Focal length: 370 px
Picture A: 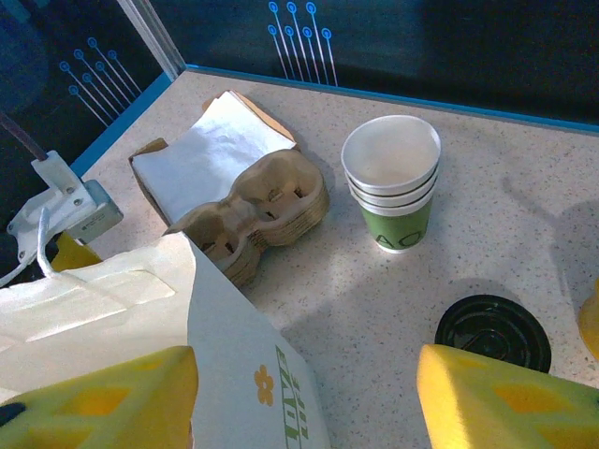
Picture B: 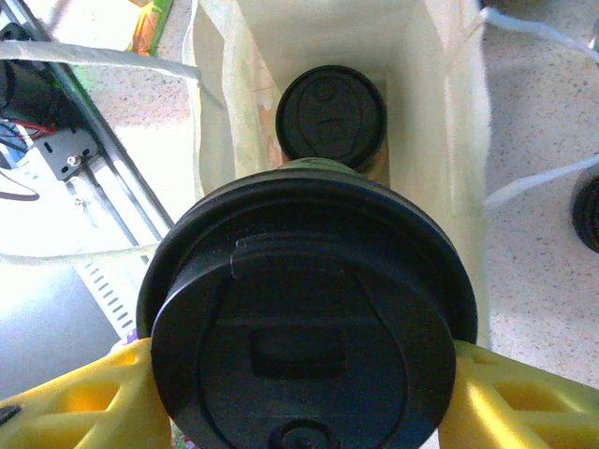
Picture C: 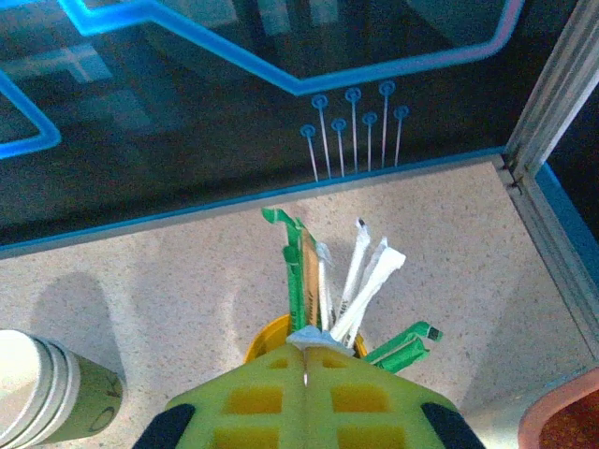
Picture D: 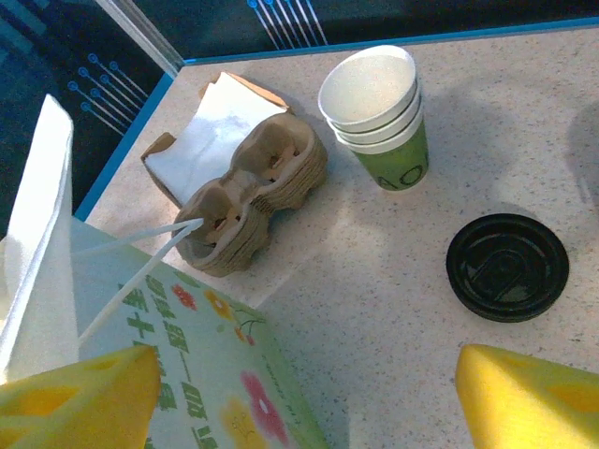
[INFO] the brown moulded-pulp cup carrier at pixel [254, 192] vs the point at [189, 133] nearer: the brown moulded-pulp cup carrier at pixel [254, 192]
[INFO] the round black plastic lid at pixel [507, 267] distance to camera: 12 inches
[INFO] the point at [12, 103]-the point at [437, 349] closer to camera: the point at [437, 349]
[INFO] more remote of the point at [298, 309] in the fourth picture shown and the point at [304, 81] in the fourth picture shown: the point at [304, 81] in the fourth picture shown
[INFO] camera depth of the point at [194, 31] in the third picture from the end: 6 inches
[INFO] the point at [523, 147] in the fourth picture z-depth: 15 inches
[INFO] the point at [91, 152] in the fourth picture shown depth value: 31 inches
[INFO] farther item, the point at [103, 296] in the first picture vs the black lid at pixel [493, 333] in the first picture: the black lid at pixel [493, 333] in the first picture
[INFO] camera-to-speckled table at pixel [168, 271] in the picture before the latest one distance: 18 inches
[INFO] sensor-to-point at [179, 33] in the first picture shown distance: 30 inches
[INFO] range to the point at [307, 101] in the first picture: 25 inches
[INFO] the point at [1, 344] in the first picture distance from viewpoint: 9 inches
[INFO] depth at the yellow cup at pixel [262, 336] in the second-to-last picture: 12 inches
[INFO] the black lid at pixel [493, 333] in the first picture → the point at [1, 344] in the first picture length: 15 inches
